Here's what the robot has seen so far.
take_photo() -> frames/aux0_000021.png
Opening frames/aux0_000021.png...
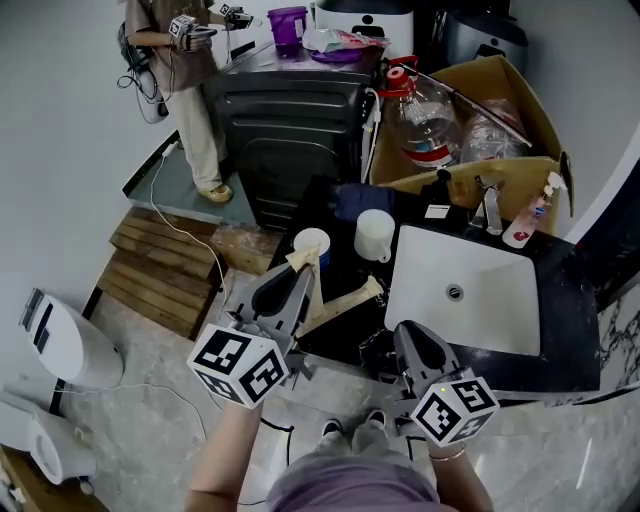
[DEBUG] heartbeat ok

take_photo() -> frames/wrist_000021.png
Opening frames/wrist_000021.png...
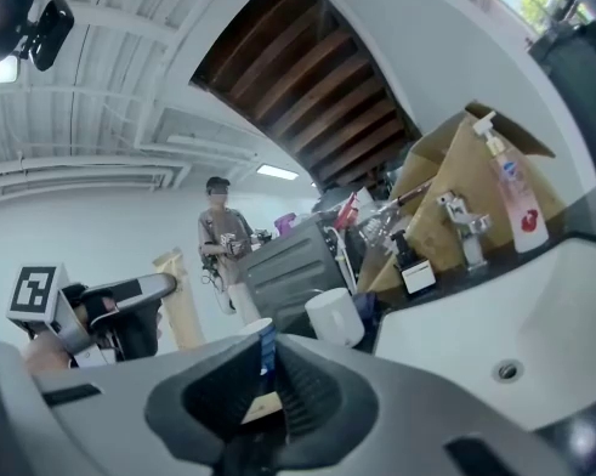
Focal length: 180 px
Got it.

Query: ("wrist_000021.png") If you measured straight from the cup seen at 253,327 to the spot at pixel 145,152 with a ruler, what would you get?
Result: 2.12m
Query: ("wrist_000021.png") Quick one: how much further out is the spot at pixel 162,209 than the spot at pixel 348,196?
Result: 0.46m
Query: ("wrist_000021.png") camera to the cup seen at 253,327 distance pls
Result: 0.31m
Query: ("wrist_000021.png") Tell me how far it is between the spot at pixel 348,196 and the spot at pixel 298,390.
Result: 1.38m
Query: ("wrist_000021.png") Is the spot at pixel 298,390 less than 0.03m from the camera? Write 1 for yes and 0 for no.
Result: 0
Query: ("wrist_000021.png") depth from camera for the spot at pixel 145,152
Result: 1.39m
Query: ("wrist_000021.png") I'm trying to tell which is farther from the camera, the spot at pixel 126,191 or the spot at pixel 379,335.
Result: the spot at pixel 126,191
